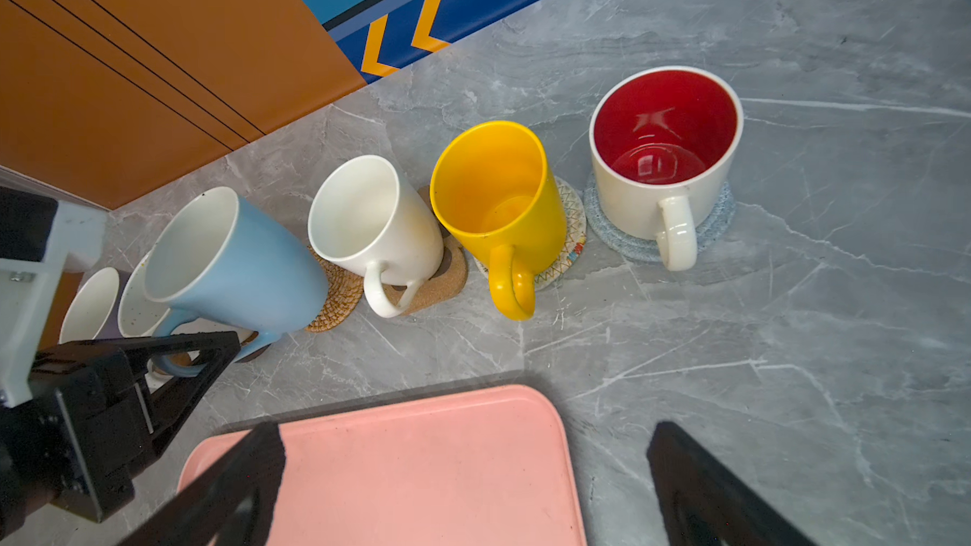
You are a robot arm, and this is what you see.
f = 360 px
**is the gripper right of the paw coaster at (451,270)
(yes/no)**
yes

**how much to move the arm left or right and up or down so it lines up with the red-lined mug at (665,144)
No need to be exact. Reply in plain English.**
It needs 15 centimetres to the right and 2 centimetres up.

**Current distance from fingertips to the white mug at (371,222)? No need to be exact. Reply in plain English.**
Approximately 25 centimetres.

**Left of the end effector or right of it, where's the blue mug at (234,262)? Reply in plain English.**
I'm going with left.

**How far away along the pointing direction is the red-lined mug at (665,144) from the gripper fingertips? No need to be exact. Reply in plain English.**
About 21 centimetres, forward only.

**Is the fingertip distance to the pale-blue coaster at (718,219) shorter than 10 centimetres? (yes/no)**
no

**To center the gripper on the yellow mug at (497,195), go left or right? Reply in plain English.**
Going by the photo, right.

